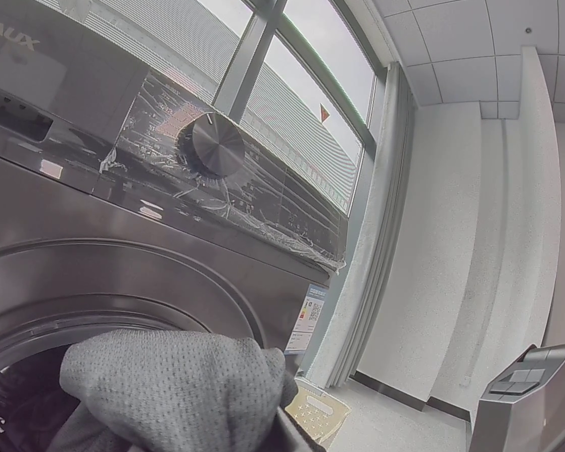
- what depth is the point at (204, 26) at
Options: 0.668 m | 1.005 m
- 1.005 m
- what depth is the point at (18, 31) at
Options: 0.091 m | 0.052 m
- 0.091 m
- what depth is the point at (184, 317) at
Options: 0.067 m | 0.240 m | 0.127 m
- 0.240 m
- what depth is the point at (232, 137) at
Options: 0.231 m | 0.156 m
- 0.231 m
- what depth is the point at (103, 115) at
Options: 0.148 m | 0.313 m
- 0.148 m
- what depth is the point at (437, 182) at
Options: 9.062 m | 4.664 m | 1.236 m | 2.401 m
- 2.401 m
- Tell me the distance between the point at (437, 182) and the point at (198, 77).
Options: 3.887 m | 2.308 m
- 2.308 m
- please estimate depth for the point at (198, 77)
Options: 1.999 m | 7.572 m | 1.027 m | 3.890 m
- 1.027 m
